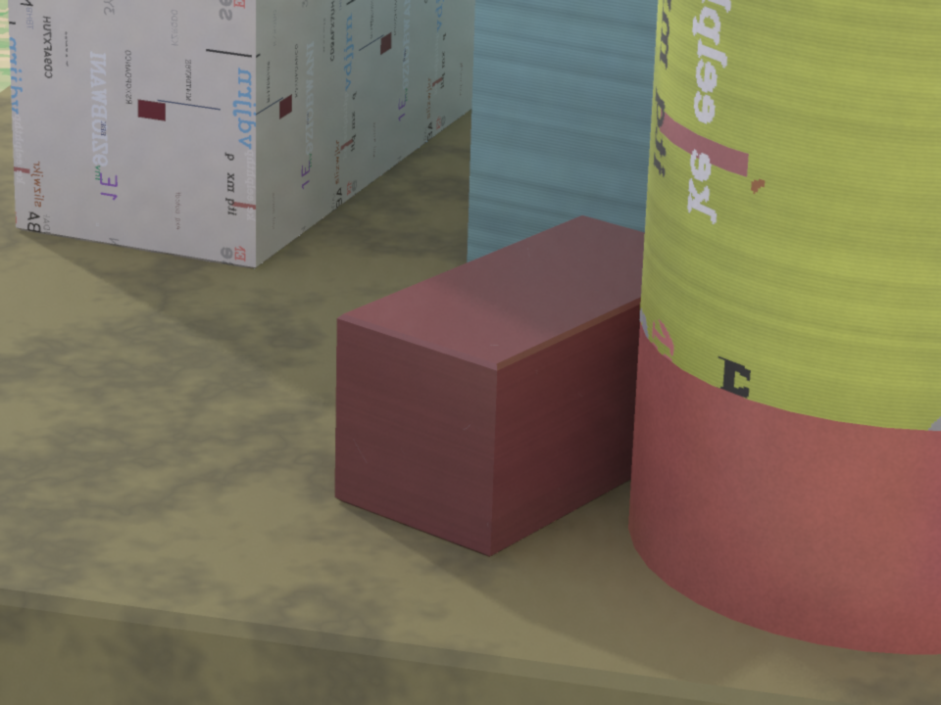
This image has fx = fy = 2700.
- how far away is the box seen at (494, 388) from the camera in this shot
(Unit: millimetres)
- In camera coordinates, the box seen at (494, 388) has a depth of 455 mm.
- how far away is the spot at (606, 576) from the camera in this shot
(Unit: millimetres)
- In camera coordinates, the spot at (606, 576) has a depth of 463 mm.
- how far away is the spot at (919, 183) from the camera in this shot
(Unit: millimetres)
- In camera coordinates, the spot at (919, 183) has a depth of 410 mm.
